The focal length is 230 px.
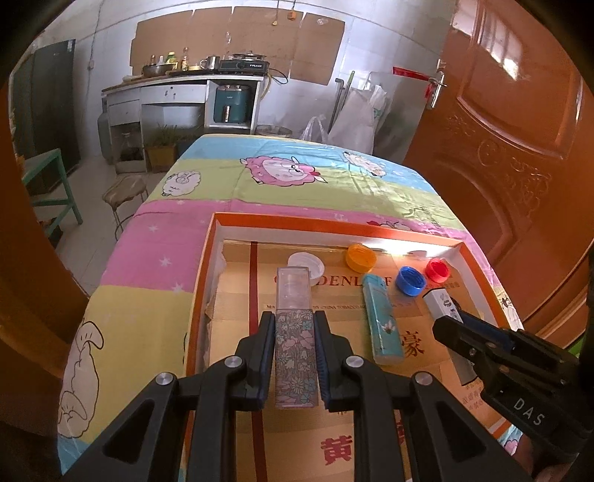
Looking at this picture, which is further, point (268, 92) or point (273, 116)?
point (273, 116)

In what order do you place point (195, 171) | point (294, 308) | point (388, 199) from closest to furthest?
point (294, 308)
point (195, 171)
point (388, 199)

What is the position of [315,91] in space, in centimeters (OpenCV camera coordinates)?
(16.8, -137.6, 149.8)

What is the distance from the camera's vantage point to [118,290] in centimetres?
14.5

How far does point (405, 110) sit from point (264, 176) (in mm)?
1426

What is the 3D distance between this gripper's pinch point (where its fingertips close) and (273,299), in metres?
0.041

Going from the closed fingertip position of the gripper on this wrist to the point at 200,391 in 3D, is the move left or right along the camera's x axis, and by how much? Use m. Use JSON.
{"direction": "left", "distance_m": 0.030}

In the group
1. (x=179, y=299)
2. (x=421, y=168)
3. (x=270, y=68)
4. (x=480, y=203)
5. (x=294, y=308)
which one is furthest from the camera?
(x=270, y=68)

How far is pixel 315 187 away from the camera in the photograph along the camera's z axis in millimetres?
314

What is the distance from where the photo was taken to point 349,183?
34.4 centimetres

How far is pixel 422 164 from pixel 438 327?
89.1 centimetres

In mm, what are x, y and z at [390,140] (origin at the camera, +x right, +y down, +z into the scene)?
(639, -794, 1275)

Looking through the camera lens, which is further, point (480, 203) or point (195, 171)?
point (480, 203)

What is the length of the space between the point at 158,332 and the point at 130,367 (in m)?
0.035

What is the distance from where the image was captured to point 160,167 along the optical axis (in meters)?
1.422

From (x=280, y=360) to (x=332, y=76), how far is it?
6.776ft

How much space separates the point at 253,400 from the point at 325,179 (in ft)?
1.077

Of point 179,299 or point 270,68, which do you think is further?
point 270,68

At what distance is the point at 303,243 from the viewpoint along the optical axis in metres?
0.216

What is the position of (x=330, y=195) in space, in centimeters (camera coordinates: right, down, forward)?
(5.0, -8.9, 30.7)

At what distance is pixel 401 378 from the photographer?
7.0 centimetres

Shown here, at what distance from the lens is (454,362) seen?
11.9cm

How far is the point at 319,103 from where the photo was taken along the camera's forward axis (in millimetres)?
1561

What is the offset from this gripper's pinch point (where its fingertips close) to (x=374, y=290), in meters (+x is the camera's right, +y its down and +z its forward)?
(0.065, -0.009, 0.048)

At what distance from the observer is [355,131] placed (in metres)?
1.167

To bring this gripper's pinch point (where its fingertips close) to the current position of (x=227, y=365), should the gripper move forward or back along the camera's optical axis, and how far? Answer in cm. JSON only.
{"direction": "back", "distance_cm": 5.6}
